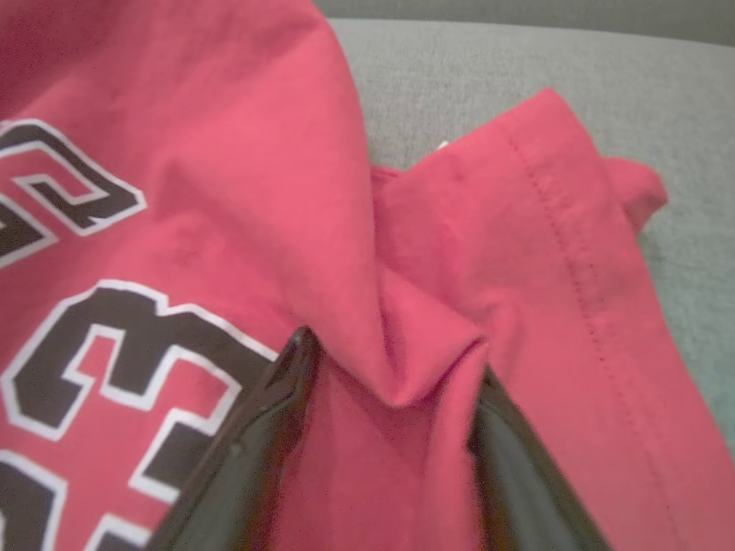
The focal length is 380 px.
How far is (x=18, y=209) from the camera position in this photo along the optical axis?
0.349 ft

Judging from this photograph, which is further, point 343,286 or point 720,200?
point 720,200

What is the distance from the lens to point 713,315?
0.097 meters

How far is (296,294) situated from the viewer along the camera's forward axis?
9.4cm

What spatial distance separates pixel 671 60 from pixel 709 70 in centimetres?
1.6

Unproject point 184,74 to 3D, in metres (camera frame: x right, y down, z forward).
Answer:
(-0.060, -0.066, 0.128)

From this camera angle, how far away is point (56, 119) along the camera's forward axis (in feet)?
0.398

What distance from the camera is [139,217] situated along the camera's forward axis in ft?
0.392

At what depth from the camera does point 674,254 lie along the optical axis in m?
0.108

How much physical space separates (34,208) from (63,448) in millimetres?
70

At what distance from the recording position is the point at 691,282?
103 mm

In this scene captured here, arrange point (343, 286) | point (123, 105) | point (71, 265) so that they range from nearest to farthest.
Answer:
point (343, 286)
point (71, 265)
point (123, 105)

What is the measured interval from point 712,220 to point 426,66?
0.127 m

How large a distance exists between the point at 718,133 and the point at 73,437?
22.1cm

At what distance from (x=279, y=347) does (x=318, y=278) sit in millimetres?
22

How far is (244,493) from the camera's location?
0.060 metres

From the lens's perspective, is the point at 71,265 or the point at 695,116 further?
the point at 695,116

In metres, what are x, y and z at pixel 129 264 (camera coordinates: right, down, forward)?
(-0.068, -0.003, 0.109)

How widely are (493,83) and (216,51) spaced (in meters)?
0.109

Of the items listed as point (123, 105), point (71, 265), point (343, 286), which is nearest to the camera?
point (343, 286)

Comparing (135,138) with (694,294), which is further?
(135,138)

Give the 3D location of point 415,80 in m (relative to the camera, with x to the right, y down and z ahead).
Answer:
(0.021, -0.084, 0.170)

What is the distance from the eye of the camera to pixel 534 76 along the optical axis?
6.44 inches
